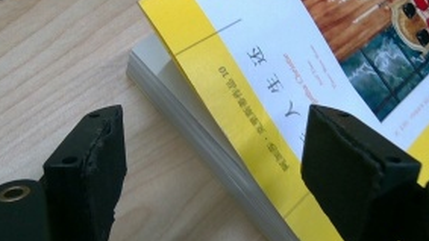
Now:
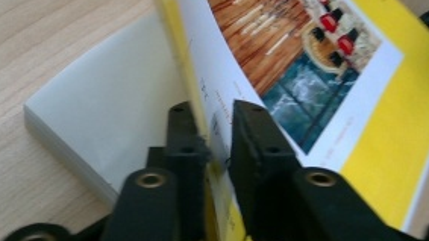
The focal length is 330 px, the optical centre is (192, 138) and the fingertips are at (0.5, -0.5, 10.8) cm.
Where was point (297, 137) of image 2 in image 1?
[373, 104]
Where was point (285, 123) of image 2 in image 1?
[362, 89]
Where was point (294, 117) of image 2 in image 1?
[372, 85]
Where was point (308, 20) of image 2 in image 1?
out of view
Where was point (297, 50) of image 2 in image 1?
[385, 23]
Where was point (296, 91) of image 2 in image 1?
[377, 62]
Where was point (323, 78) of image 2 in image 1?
[407, 53]
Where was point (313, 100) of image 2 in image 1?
[393, 73]
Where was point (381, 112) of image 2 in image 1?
out of view
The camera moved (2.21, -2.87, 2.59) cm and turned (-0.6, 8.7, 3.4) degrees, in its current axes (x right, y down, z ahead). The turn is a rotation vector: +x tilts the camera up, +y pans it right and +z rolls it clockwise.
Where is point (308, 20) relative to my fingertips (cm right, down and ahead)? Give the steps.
Same point in image 1: out of view, so can't triangulate
Depth ≈ 18.9 cm
Right of the camera = (x − centre x) × depth ÷ focal length = (308 − 192) × 18.9 ÷ 330 = 6.6 cm
Down from the camera = (y − centre y) × depth ÷ focal length = (20 − 138) × 18.9 ÷ 330 = -6.8 cm
Offset = (right, down, depth) − fingertips = (6.6, -6.8, 18.9) − (0.5, -0.5, 10.8) = (6.1, -6.3, 8.1) cm
Between the fingers? no
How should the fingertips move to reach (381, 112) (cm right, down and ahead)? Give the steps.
Same point in image 1: out of view, so can't triangulate
Depth ≈ 18.4 cm
Right of the camera = (x − centre x) × depth ÷ focal length = (381 − 192) × 18.4 ÷ 330 = 10.5 cm
Down from the camera = (y − centre y) × depth ÷ focal length = (112 − 138) × 18.4 ÷ 330 = -1.4 cm
Offset = (right, down, depth) − fingertips = (10.5, -1.4, 18.4) − (0.5, -0.5, 10.8) = (10.0, -0.9, 7.6) cm
Between the fingers? no
